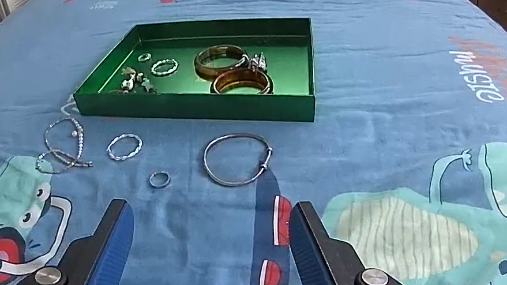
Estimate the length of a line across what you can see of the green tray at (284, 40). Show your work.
Physical size ≈ 30.9 cm
Opposite edges: (93, 70), (312, 70)
Apparent size = 312 - 93 = 219 px
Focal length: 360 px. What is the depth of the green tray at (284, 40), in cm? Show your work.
Distance = focal length · physical size / apparent size = 360 · 30.9 / 219 = 50.8 cm
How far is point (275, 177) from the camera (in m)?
0.324
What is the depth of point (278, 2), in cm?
70.2
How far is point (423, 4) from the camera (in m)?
0.634
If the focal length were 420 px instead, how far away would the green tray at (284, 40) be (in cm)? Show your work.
Distance = focal length · physical size / apparent size = 420 · 30.9 / 219 = 59.3 cm
